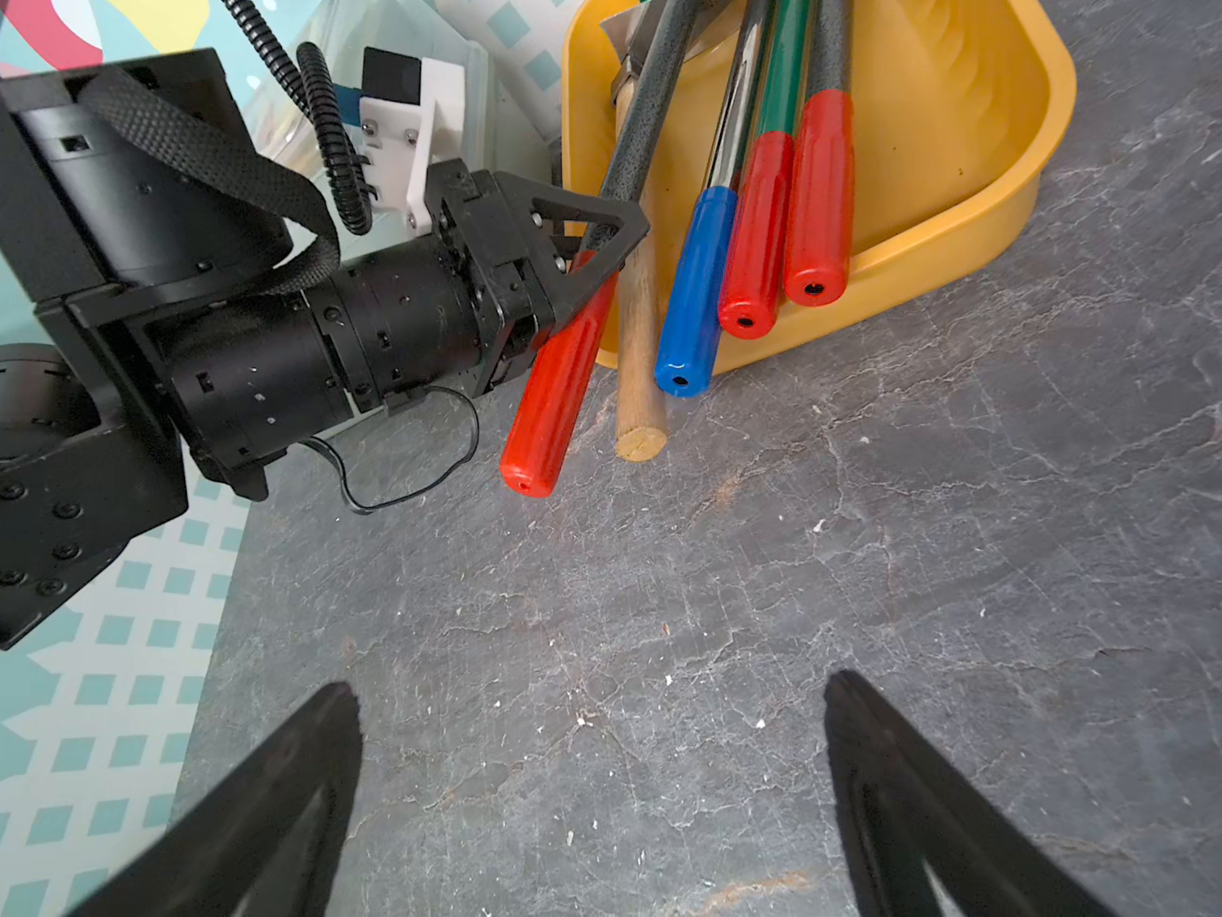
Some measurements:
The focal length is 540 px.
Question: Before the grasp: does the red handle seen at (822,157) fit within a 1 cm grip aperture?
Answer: no

